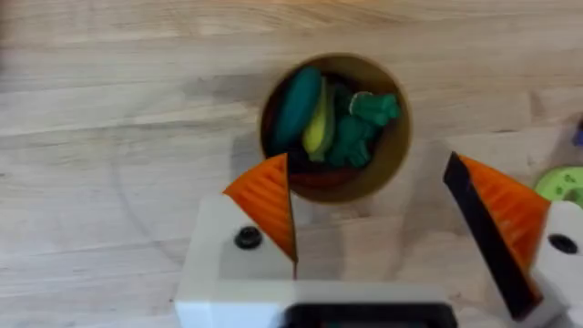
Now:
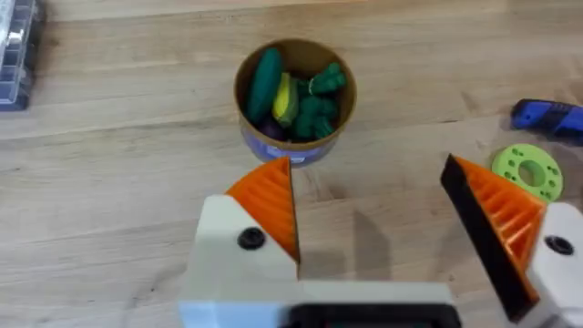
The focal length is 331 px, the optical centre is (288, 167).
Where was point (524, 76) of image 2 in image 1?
out of view
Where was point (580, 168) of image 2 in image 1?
out of view
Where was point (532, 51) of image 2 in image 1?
out of view
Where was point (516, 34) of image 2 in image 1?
out of view
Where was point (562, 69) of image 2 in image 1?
out of view
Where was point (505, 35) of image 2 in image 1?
out of view
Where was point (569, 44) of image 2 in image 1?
out of view
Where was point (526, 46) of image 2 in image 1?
out of view
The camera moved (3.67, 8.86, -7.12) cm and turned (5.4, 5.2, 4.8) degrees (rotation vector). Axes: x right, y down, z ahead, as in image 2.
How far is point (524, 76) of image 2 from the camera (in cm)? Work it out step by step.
Match in image 1: out of view, so can't triangulate
Depth by eye ≈ 43.8 cm
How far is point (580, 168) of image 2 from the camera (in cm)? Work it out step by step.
Match in image 1: out of view, so can't triangulate
Depth by eye ≈ 40.9 cm
